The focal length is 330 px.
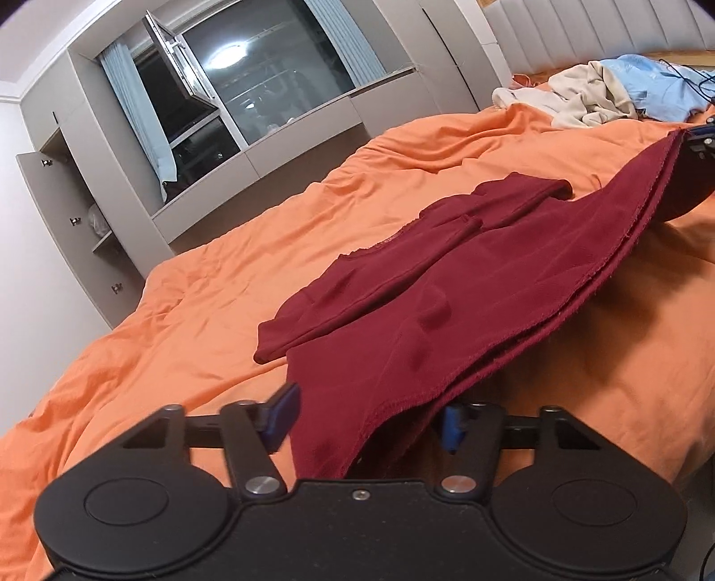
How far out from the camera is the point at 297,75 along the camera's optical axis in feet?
7.19

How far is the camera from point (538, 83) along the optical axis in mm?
1143

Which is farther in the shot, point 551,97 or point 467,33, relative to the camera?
point 467,33

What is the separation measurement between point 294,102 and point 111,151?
4.817 ft

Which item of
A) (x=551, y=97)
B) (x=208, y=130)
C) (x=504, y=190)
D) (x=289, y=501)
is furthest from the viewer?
(x=208, y=130)

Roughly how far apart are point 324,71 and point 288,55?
337 millimetres

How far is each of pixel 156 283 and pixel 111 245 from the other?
4.077 feet

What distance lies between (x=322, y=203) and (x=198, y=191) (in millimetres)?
1123

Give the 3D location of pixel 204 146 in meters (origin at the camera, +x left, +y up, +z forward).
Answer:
(1.233, 1.267, 2.178)

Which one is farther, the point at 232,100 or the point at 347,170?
the point at 232,100

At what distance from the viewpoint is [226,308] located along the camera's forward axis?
0.75 metres

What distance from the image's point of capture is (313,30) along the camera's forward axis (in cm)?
202.9

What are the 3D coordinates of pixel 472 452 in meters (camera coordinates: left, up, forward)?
(-0.026, -0.035, 0.072)

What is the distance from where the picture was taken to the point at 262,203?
1919 mm

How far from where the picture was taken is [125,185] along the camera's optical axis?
1.53 m

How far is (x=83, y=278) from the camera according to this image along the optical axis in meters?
1.49

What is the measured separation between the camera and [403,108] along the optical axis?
1.71m

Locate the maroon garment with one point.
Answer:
[447, 313]
